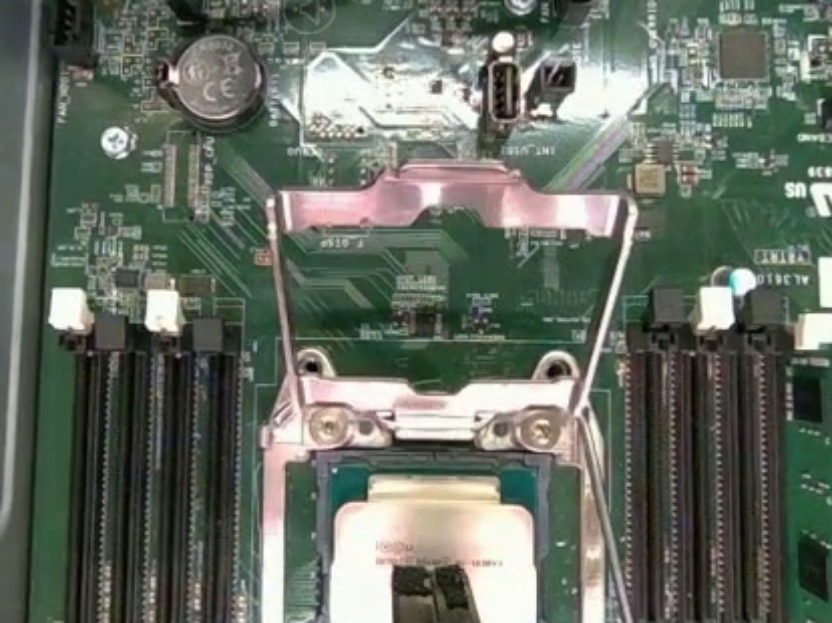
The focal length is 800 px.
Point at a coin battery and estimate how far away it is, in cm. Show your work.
Pixel: (210, 81)
Edges: (187, 44), (244, 124)
Size in pixels = sqrt((244 - 187)^2 + (124 - 44)^2) = 98 px
True size ≈ 2.3 cm
Depth = focal length * true size / size in pixels = 800 * 2.3 / 98 = 18.8 cm
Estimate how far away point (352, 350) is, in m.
0.18
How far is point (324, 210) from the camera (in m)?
0.13
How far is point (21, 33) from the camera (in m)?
0.18
